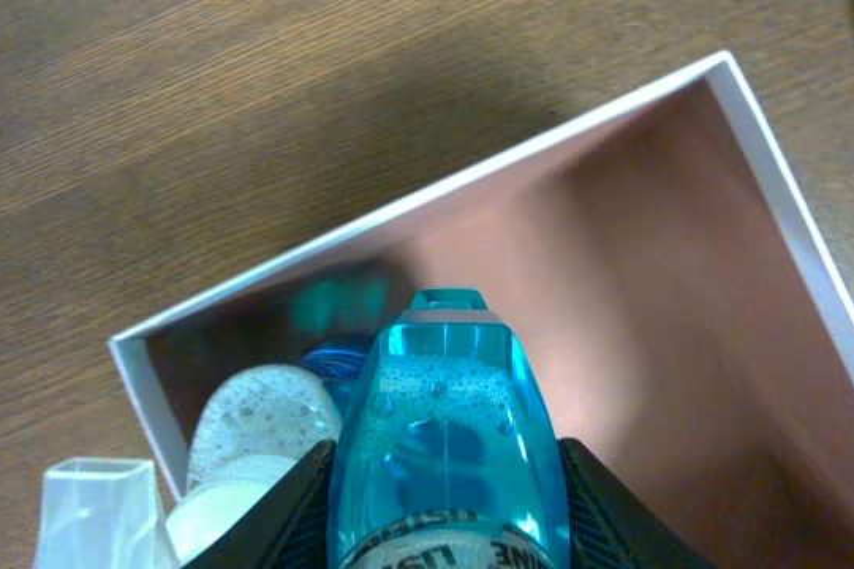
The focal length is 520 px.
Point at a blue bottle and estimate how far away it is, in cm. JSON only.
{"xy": [446, 484], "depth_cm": 7.2}
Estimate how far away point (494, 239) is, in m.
0.235
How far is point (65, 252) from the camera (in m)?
0.244
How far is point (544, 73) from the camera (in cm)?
23.3
